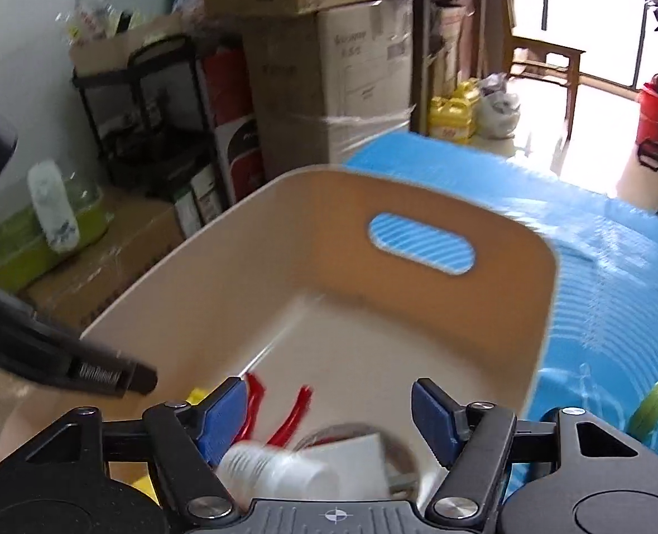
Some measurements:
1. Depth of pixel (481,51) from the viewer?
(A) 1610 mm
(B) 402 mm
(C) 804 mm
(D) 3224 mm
A
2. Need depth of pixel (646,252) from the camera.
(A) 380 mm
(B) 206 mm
A
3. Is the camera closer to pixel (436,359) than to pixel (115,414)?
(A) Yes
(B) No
B
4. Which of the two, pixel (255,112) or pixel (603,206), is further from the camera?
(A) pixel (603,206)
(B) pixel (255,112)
B
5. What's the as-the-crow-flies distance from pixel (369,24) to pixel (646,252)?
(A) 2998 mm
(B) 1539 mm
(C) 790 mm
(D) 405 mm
C
